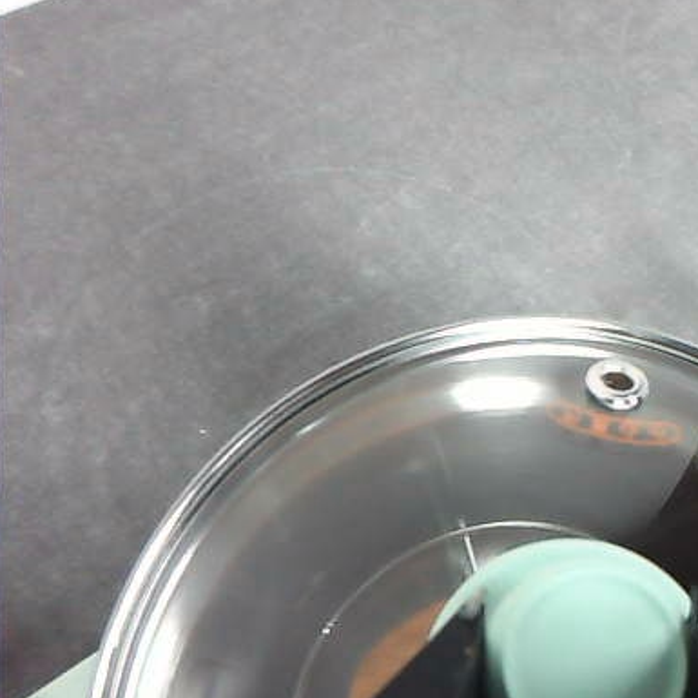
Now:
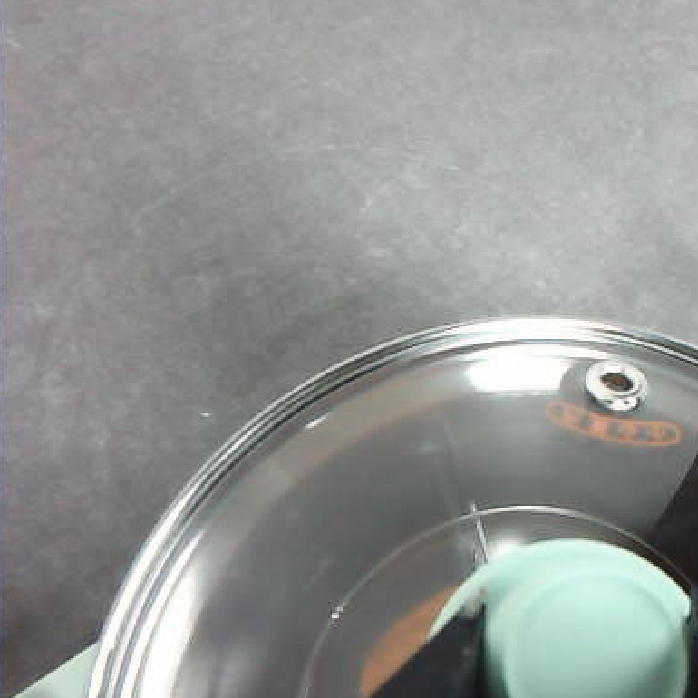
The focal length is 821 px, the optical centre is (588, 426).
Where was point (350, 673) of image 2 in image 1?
[339, 689]
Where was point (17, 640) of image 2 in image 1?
[16, 654]
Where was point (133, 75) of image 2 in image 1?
[133, 100]
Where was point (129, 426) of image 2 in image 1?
[127, 444]
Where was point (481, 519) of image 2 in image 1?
[469, 534]
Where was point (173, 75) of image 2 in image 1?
[172, 100]
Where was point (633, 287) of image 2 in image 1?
[623, 304]
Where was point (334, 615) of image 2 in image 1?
[325, 630]
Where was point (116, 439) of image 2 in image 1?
[115, 456]
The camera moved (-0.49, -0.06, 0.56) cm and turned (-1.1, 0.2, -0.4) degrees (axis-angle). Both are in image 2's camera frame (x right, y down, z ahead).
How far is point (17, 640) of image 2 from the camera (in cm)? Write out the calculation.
Same point in image 1: (16, 654)
Lens distortion: small
Without the rotation = (16, 654) rotated by (1.1, -0.2, 0.4) degrees = (13, 634)
Shift in y = 634 - 640 = -6 px, too small to triangulate
Estimated depth: about 27.0 cm
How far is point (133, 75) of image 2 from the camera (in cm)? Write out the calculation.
Same point in image 1: (133, 100)
Lens distortion: small
Without the rotation = (133, 100) rotated by (1.1, -0.2, 0.4) degrees = (128, 78)
Shift in x = 128 - 133 = -5 px, too small to triangulate
Estimated depth: about 37.1 cm
